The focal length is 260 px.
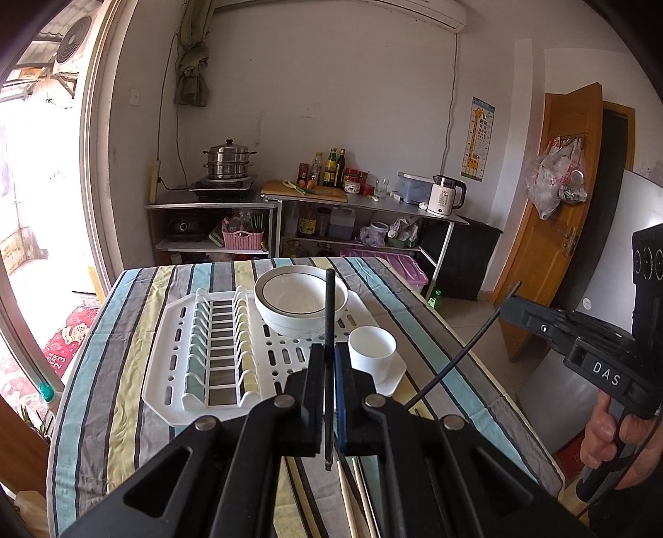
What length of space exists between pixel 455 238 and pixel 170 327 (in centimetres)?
184.3

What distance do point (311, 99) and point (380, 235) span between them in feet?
3.32

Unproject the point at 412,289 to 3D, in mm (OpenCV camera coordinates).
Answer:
(213, 13, 615)

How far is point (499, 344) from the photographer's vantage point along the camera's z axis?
150.5cm

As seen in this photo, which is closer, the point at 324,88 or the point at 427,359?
the point at 427,359

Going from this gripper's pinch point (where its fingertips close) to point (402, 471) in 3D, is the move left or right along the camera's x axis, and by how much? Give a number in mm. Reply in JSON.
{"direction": "right", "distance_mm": 19}

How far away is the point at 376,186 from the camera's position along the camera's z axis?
4.989 feet

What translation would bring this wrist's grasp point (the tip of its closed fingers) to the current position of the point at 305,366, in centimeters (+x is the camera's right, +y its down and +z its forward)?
(-3.3, 8.8, 24.0)

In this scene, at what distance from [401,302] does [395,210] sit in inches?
33.48

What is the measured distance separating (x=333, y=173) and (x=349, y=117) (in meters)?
0.40

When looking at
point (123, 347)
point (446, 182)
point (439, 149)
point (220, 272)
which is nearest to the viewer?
point (123, 347)

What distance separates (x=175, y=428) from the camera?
0.793 ft

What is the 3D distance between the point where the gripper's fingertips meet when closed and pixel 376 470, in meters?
0.23

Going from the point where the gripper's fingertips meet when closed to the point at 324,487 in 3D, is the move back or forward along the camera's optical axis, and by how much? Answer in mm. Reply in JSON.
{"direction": "forward", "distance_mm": 89}

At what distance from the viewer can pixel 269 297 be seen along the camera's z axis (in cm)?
40.4

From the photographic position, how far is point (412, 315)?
523mm

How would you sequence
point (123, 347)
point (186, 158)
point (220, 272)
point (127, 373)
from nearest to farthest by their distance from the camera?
point (127, 373), point (123, 347), point (220, 272), point (186, 158)

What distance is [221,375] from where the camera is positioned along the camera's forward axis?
0.33 m

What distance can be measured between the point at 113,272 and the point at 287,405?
1339 mm

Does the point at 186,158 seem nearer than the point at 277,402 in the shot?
No

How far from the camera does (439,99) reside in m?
1.31

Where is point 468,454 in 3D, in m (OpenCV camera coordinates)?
(0.039, 0.048, 0.052)

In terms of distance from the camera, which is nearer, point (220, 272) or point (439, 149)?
point (220, 272)

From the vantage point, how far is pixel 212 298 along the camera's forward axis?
475mm

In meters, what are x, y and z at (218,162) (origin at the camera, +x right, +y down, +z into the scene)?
(-0.576, -0.644, 1.144)

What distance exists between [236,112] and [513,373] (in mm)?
2430

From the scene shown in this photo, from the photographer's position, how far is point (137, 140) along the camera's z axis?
0.81 metres
